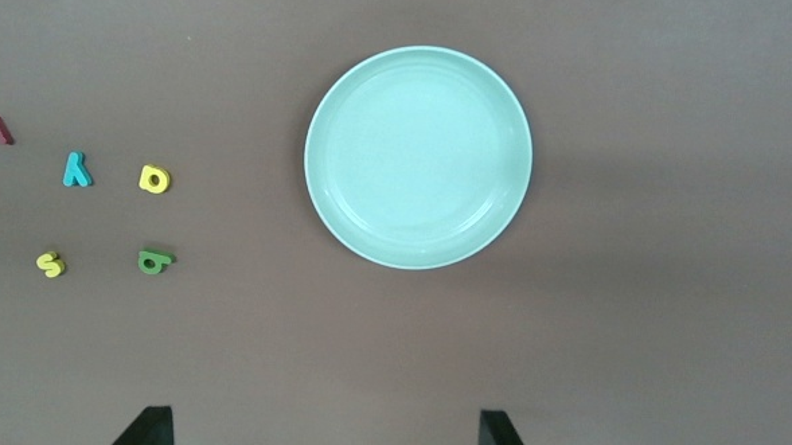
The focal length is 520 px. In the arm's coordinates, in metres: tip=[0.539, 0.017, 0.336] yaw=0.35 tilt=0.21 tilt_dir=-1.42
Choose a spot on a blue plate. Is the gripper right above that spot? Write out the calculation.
Blue plate: pixel (420, 143)
Where the gripper would land: (363, 182)
Error right in the image ≈ 0.052 m
Error up in the image ≈ 0.037 m
Image right, in the arm's axes = (cos(yaw), sin(yaw)) = (cos(0.35), sin(0.35)) = (0.939, 0.343)
Image up, in the arm's axes = (-sin(yaw), cos(yaw)) = (-0.343, 0.939)
Move = error right * image right + error up * image up = 0.052 * (0.939, 0.343) + 0.037 * (-0.343, 0.939) = (0.036, 0.053) m
Goal = tip + move = (0.539, 0.017) + (0.036, 0.053) = (0.575, 0.070) m
Length of the move = sqrt(0.036^2 + 0.053^2) = 0.064 m
Lined up (within 0.02 m)? 0.064 >= 0.02, so no
